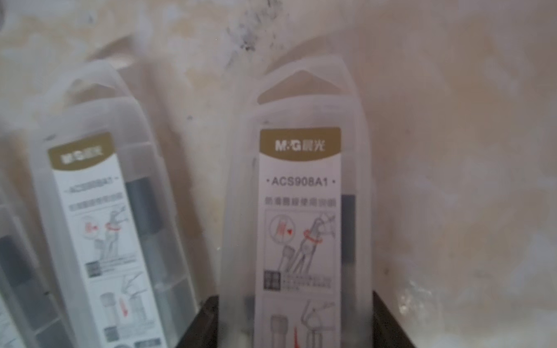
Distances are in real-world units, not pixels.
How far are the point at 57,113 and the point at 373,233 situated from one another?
0.129 m

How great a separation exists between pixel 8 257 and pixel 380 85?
14.8 cm

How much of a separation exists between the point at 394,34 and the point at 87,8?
0.113 metres

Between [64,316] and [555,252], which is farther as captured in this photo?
[64,316]

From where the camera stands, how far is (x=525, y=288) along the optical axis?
0.305 feet

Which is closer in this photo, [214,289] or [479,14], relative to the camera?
[479,14]

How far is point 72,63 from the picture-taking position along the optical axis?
10.8cm

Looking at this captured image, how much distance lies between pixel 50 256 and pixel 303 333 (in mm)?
113

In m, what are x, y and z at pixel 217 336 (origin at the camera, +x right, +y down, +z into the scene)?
(-0.019, 0.048, 0.090)

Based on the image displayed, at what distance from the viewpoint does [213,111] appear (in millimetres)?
103

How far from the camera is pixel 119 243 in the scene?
0.098m

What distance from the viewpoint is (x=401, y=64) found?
3.59 inches

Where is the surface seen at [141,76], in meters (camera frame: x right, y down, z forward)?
(-0.051, -0.034, 0.105)

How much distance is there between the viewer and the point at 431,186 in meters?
0.094

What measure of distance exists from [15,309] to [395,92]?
6.15 inches

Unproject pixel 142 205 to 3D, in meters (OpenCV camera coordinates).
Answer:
(-0.047, 0.010, 0.098)

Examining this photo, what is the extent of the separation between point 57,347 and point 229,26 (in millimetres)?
135

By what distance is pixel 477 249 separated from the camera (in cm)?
9.4

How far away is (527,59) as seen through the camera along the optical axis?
0.085 metres

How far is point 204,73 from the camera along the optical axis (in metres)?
0.101

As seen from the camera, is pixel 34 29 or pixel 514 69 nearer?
pixel 514 69
